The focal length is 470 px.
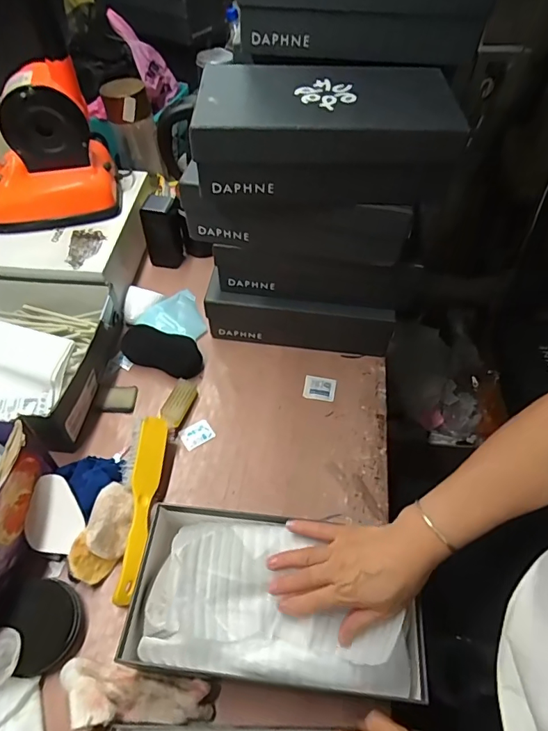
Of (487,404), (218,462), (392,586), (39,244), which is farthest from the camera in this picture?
(487,404)

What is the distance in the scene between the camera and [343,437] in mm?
690

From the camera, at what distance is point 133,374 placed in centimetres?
76.0

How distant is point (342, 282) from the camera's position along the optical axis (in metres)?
0.694

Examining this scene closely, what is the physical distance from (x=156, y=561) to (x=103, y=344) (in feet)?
1.283

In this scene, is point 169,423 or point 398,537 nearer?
point 398,537

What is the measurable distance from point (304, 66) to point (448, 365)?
0.786 m

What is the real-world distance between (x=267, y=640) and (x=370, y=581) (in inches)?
4.74

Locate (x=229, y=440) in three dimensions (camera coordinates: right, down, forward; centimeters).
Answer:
(-6.6, 11.0, 68.8)

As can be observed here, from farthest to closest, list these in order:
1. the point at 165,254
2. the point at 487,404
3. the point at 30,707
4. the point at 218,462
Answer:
the point at 487,404
the point at 165,254
the point at 218,462
the point at 30,707

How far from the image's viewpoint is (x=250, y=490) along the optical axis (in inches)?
25.23

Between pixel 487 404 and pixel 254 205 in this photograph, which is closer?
pixel 254 205

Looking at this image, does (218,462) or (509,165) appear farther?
(509,165)

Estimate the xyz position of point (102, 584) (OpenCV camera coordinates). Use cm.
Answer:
(-20.6, 26.3, 56.7)

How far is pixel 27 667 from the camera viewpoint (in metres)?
0.501

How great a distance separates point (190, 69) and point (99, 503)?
1.105 meters

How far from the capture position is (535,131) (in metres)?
0.852

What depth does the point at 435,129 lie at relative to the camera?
49.8 centimetres

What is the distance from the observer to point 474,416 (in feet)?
3.462

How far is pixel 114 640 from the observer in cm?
53.7

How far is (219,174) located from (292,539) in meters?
0.416

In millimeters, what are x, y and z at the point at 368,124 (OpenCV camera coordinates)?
(100, -254, 490)

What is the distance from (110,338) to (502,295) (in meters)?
0.921
